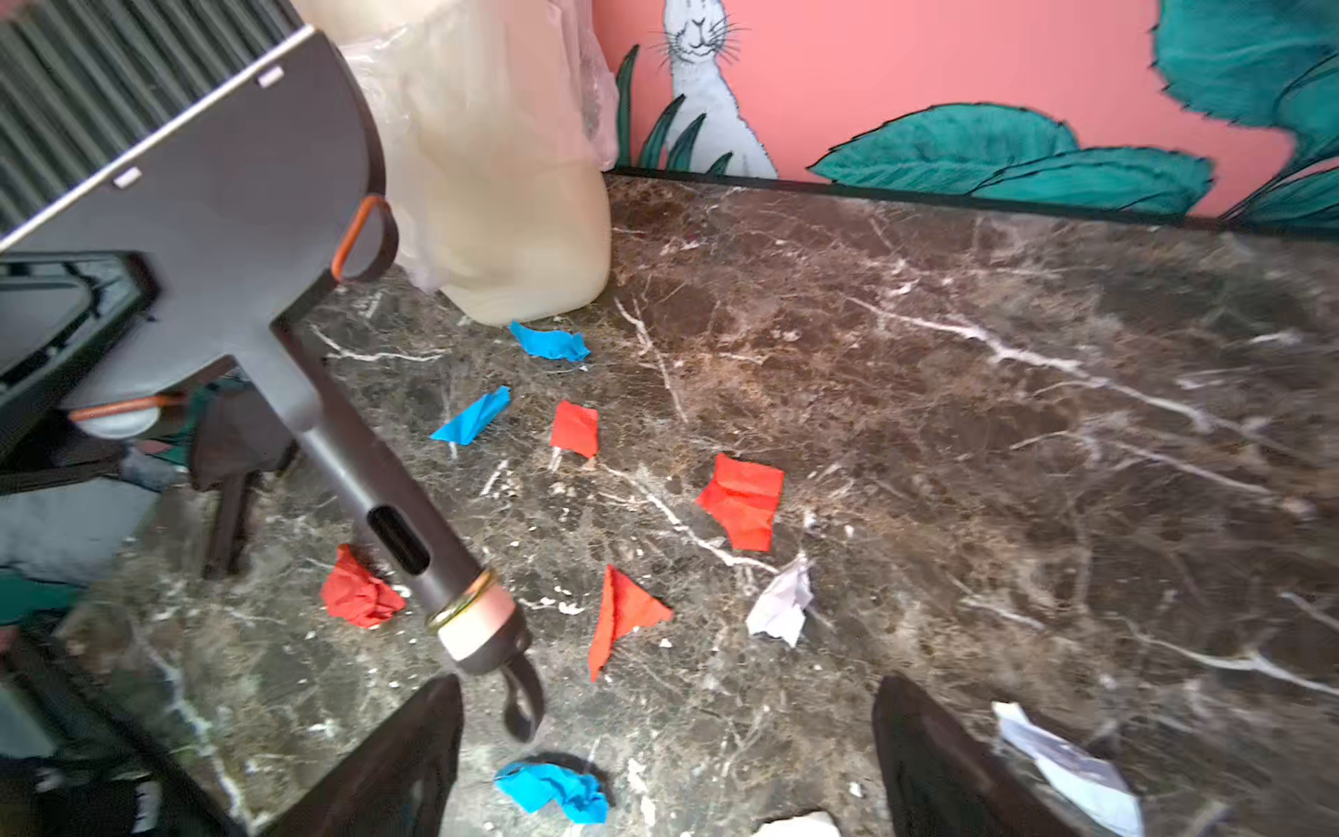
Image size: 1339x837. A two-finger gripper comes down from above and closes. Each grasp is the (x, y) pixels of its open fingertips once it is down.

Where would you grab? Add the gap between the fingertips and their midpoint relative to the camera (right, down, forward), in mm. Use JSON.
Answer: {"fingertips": [[726, 621], [840, 605]], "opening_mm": 83, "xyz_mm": [86, 122, 344]}

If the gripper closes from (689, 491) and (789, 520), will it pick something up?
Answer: Yes

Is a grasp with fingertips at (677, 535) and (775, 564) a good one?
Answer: No

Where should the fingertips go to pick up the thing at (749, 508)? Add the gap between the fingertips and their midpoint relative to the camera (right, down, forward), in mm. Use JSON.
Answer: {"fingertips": [[693, 488], [787, 517]], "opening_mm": 81, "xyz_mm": [62, 52, 388]}

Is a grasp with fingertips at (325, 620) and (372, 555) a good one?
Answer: Yes

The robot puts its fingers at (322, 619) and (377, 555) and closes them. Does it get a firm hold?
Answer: Yes

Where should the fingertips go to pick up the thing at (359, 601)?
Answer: [[348, 628], [375, 559]]

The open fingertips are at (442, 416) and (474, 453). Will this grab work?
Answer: Yes

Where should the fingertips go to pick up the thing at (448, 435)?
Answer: [[444, 449], [510, 385]]

